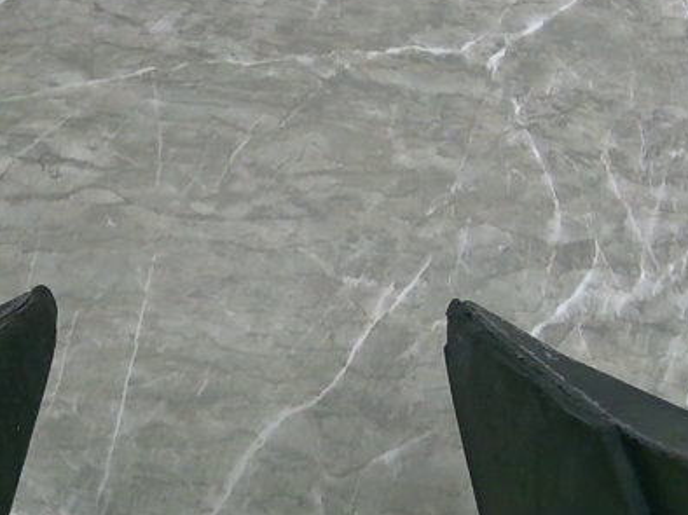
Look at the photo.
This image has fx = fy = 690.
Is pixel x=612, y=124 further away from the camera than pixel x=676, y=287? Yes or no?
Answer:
yes
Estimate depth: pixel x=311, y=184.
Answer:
Close to 29 cm.
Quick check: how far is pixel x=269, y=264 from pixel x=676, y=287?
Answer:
17 cm
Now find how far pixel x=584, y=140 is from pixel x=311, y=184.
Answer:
Just about 14 cm.
